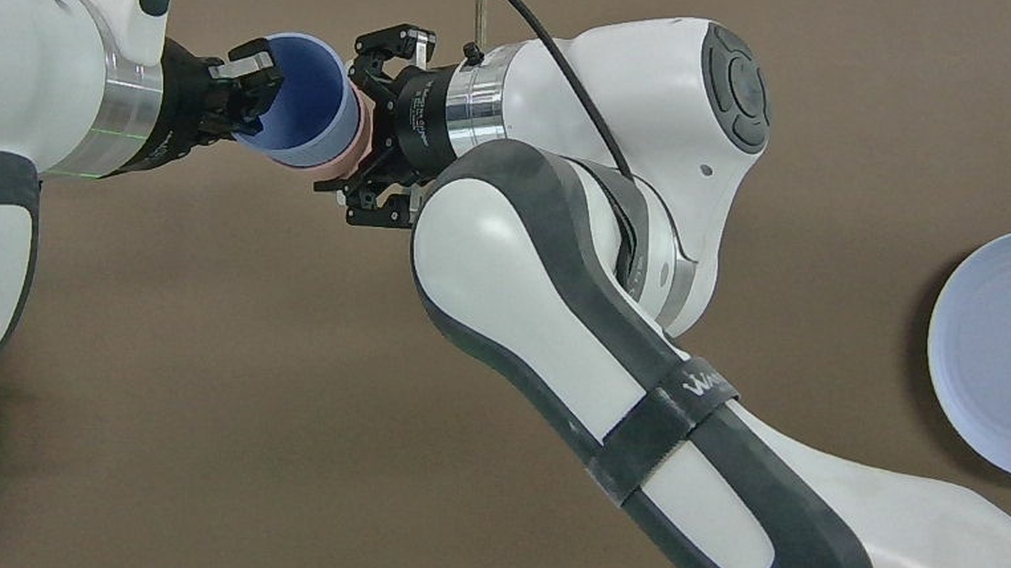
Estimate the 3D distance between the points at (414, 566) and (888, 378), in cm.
46.3
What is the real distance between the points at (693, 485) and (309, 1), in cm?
65.5
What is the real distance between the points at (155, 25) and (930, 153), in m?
0.71
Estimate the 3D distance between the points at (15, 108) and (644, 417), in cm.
26.3
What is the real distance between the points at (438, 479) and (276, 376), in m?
0.18
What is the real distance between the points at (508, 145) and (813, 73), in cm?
53.6
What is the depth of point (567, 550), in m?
0.82
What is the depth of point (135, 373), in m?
0.83
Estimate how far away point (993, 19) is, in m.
0.88
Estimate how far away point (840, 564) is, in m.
0.32
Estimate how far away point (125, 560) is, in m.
0.81
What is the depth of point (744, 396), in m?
0.83
